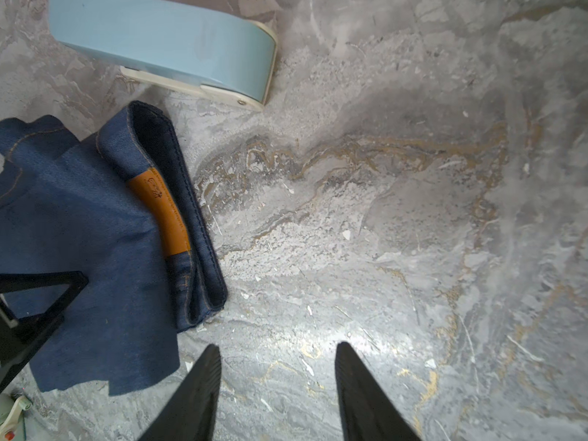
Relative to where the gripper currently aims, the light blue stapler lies five centimetres to the left and ten centimetres up.
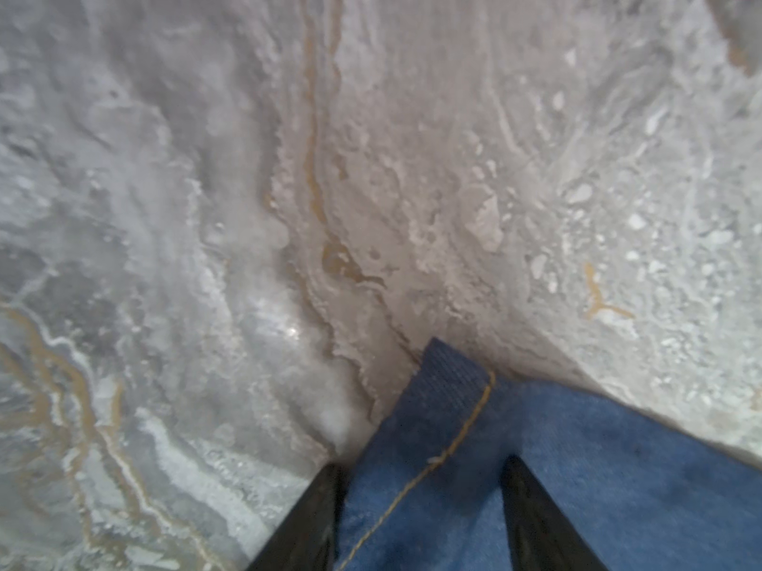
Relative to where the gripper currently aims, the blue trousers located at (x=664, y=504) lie eight centimetres to the right and two centimetres down.
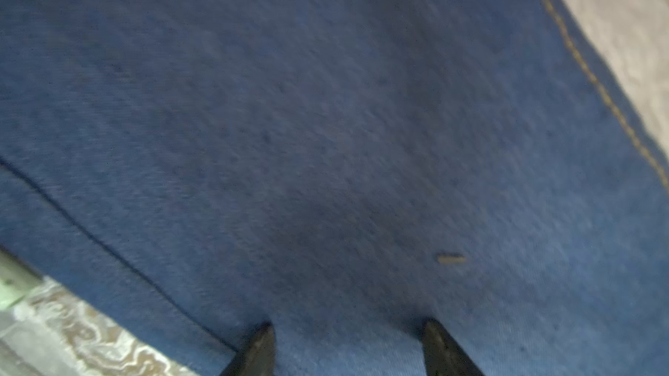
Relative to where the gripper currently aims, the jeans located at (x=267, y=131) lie three centimetres to the left and seven centimetres up.
